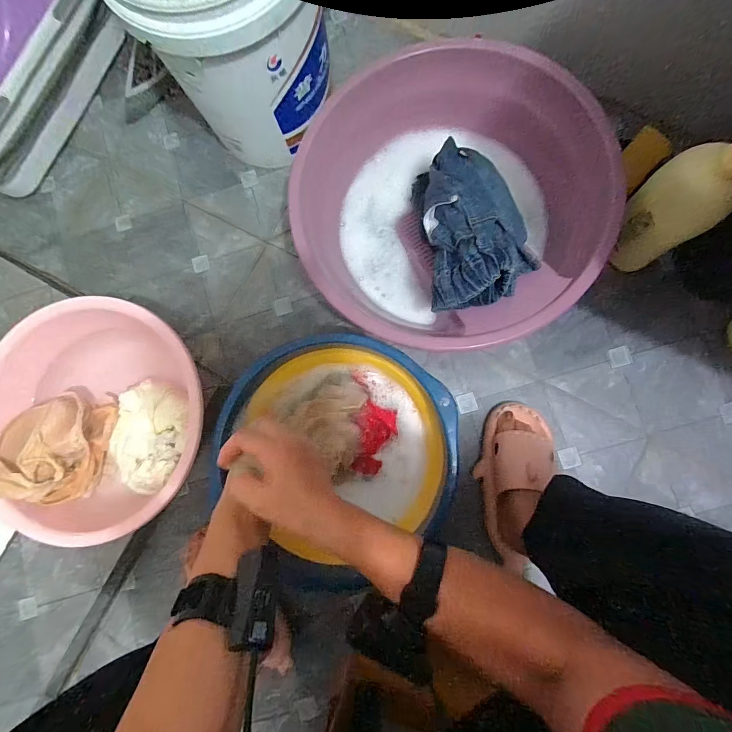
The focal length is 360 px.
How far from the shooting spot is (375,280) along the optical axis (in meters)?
0.657

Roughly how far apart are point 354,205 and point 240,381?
0.390m

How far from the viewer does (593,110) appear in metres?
0.529

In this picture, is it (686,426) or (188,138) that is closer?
(686,426)

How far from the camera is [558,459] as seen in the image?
25.71 inches

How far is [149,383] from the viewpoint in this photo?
58.6 cm

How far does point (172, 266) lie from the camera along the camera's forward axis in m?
0.748

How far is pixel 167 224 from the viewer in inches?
30.16

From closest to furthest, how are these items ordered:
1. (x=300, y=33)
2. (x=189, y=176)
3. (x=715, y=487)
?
(x=300, y=33)
(x=715, y=487)
(x=189, y=176)

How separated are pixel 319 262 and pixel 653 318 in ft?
2.005

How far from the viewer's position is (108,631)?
676mm

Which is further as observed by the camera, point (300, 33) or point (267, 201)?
point (267, 201)

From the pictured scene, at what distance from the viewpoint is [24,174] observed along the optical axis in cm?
76.0

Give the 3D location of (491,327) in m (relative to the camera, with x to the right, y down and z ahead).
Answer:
(0.188, -0.057, 0.538)

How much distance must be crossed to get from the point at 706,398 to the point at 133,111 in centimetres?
130.5

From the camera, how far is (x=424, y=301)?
2.105ft

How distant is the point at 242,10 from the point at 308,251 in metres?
0.319

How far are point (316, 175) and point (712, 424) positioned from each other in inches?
32.47

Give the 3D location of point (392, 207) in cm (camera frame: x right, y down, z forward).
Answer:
(4.9, -29.5, 67.2)

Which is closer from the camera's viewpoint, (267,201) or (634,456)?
(634,456)

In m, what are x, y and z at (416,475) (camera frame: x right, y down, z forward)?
(0.081, 0.176, 0.578)

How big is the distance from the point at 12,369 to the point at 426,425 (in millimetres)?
670

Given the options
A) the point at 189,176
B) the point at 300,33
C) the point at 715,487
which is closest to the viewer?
the point at 300,33
